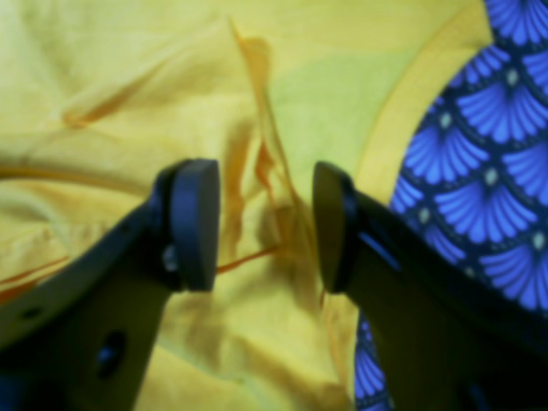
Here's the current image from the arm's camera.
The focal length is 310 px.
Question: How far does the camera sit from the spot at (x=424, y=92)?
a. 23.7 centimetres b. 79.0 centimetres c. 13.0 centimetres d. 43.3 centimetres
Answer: c

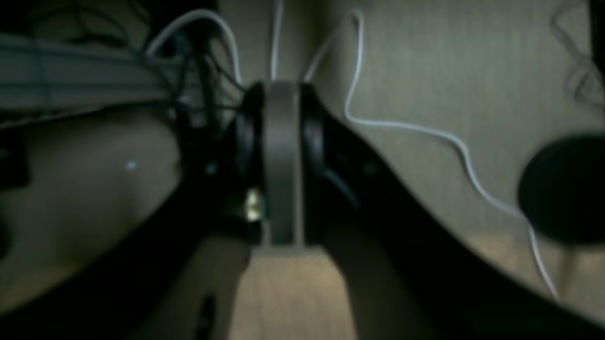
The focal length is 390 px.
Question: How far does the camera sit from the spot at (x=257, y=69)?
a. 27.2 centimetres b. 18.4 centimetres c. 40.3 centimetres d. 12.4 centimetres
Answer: c

